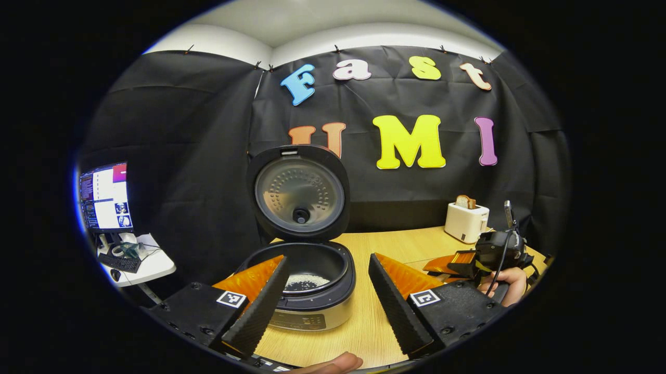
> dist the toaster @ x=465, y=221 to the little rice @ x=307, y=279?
0.583 metres
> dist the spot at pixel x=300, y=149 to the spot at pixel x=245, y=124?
0.813 metres
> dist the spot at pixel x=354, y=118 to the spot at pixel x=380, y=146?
0.203 metres
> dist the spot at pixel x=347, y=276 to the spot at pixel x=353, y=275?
0.009 metres
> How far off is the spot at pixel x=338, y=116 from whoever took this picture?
0.747 metres
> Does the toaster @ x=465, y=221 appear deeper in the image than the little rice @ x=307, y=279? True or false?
True
